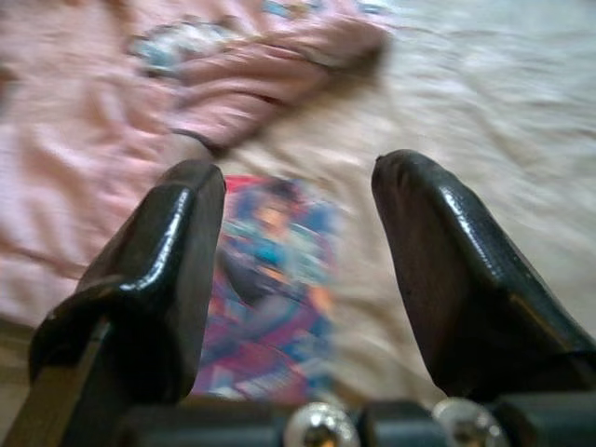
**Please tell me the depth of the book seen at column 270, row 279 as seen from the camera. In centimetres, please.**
approx. 31.3 centimetres

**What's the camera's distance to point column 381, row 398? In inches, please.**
approx. 10.8 inches

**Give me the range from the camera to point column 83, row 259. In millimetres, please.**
approx. 303 millimetres

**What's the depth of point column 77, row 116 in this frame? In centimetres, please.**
approx. 38.9 centimetres

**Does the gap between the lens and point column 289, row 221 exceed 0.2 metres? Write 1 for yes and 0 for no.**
1

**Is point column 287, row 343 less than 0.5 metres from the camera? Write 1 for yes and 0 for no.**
1

